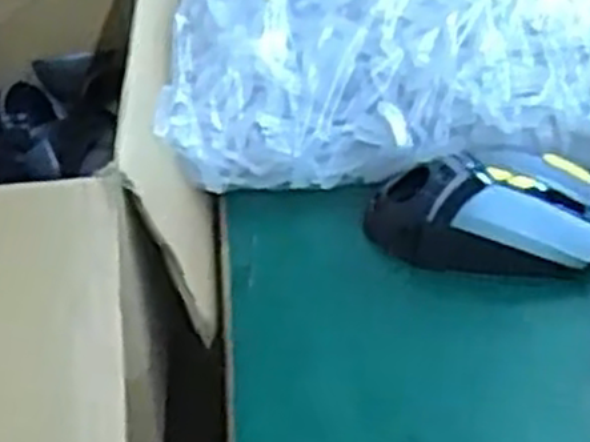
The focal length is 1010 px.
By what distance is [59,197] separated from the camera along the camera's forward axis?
43.2cm

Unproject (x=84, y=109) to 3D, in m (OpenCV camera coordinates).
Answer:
(-0.159, -0.084, 0.755)

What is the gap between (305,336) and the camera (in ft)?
1.576

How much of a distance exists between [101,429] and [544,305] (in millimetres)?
208

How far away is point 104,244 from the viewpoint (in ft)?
1.402

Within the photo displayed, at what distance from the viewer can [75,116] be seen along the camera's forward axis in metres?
0.756

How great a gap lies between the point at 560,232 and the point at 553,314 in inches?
1.59

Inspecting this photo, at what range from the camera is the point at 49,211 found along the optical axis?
42.9 centimetres

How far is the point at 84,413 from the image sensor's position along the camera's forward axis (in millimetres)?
424

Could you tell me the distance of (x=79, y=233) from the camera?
1.401 ft

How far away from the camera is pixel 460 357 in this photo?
1.511 feet

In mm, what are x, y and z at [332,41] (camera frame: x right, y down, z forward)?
(20, -100, 555)

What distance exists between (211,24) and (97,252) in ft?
0.669

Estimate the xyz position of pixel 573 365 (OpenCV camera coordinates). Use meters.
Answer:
(0.118, 0.060, 0.447)

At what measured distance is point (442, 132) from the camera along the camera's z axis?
0.537 meters
